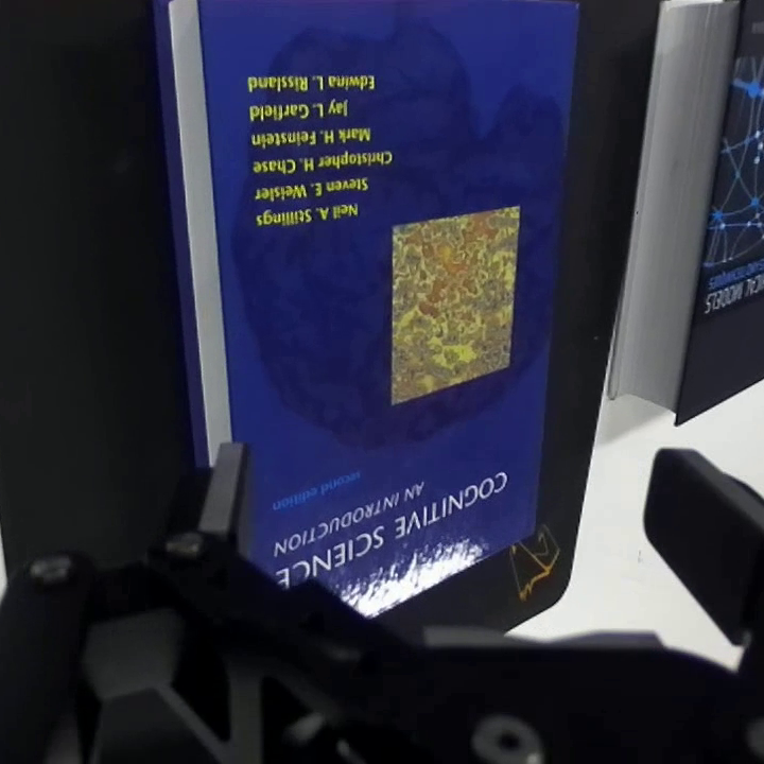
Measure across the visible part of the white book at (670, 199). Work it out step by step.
Actual size ≈ 3.9 cm
Endpoints: (637, 195), (707, 205)
Apparent size = √((707 − 637)² + (205 − 195)²) = 71 px
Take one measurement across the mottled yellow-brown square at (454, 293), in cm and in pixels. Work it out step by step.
Actual size ≈ 7.3 cm
Endpoints: (454, 385), (455, 217)
Apparent size = √((455 − 454)² + (385 − 217)²) = 168 px
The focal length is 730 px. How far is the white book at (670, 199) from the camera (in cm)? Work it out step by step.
Depth = focal length × actual size / apparent size = 730 × 3.9 / 71 = 40.1 cm
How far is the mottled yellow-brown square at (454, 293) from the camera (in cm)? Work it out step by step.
Depth = focal length × actual size / apparent size = 730 × 7.3 / 168 = 31.7 cm
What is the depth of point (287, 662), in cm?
8.6
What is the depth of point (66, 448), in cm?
26.8
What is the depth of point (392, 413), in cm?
30.3
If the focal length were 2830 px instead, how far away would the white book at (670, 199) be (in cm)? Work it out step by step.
Depth = focal length × actual size / apparent size = 2830 × 3.9 / 71 = 155.5 cm
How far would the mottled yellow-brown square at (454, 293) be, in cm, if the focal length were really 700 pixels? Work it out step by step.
Depth = focal length × actual size / apparent size = 700 × 7.3 / 168 = 30.4 cm
